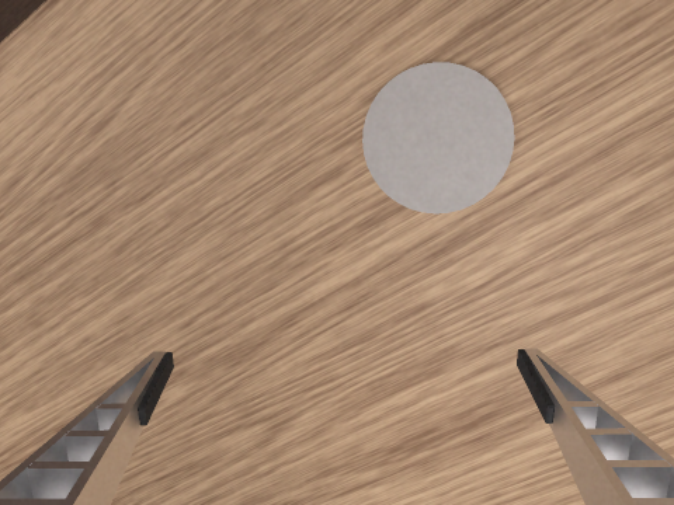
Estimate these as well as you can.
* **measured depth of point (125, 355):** 461 millimetres.
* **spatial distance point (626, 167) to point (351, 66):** 163 millimetres.
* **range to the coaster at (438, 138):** 367 millimetres.
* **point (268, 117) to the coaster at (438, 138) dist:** 104 millimetres.
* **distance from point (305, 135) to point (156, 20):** 116 millimetres.
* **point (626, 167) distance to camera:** 352 millimetres.
